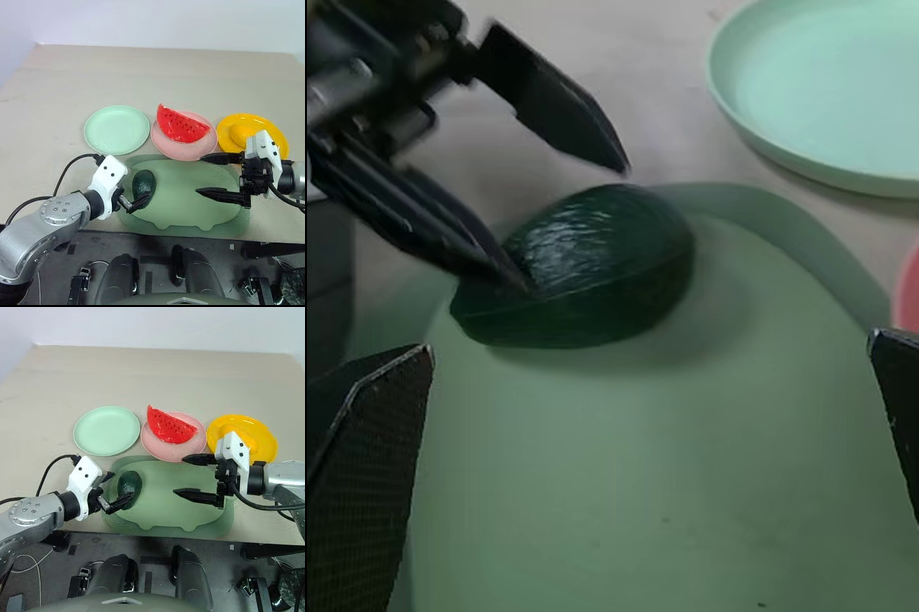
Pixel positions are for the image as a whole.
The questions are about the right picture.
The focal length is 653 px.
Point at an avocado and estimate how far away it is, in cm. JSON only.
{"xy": [576, 262], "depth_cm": 21.4}
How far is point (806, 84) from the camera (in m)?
0.34
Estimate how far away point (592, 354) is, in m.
0.24
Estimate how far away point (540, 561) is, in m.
0.19
